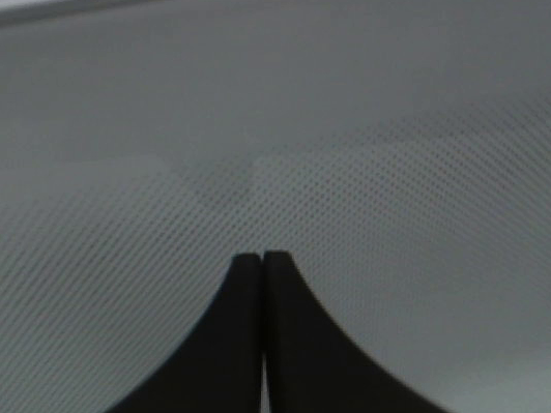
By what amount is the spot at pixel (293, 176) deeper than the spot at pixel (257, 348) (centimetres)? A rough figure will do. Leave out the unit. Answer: 10
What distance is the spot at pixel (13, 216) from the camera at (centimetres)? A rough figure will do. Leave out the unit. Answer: 16
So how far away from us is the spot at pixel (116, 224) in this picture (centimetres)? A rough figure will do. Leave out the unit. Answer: 17
